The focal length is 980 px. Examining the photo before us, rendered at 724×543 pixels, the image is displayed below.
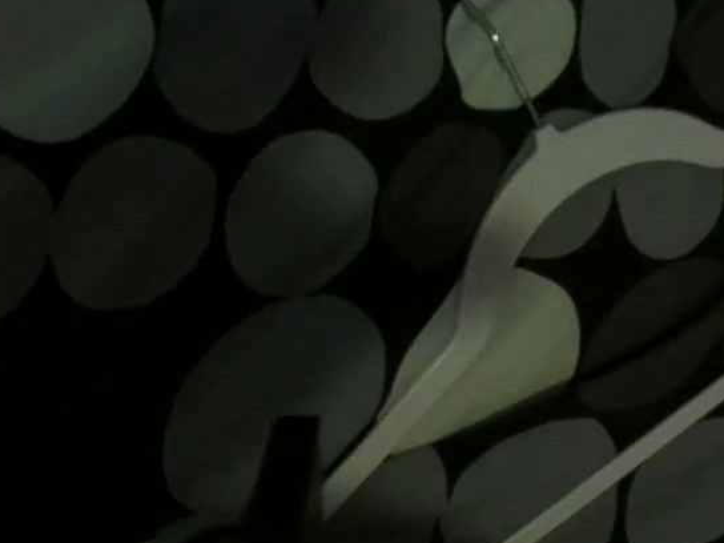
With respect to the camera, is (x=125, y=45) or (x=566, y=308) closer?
(x=125, y=45)

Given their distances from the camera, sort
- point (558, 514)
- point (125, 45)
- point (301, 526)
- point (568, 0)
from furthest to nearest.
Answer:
point (558, 514) → point (568, 0) → point (125, 45) → point (301, 526)

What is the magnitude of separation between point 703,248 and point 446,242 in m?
0.112

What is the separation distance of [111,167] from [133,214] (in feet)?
0.052

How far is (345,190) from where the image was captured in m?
0.329

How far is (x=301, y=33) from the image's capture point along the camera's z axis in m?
0.312

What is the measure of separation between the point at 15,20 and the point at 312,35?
0.288 feet

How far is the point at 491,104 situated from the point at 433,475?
0.140 m

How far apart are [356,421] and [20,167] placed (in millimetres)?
142

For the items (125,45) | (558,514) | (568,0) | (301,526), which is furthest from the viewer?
(558,514)

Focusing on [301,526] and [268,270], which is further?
[268,270]

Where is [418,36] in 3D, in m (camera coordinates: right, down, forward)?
(0.019, -0.077, 0.328)

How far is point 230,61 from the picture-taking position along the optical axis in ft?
1.000

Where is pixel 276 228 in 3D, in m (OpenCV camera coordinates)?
(-0.028, -0.014, 0.323)

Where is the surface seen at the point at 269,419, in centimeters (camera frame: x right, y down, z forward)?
(-3.2, 5.1, 33.6)

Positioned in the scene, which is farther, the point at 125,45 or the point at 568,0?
the point at 568,0

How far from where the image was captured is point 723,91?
0.377 meters

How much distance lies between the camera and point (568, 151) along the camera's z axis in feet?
1.169

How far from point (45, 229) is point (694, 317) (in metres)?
0.249

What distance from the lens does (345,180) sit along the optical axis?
1.077 ft

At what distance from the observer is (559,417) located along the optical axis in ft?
1.250

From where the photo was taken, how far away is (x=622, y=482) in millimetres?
397

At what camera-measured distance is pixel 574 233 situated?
365 mm
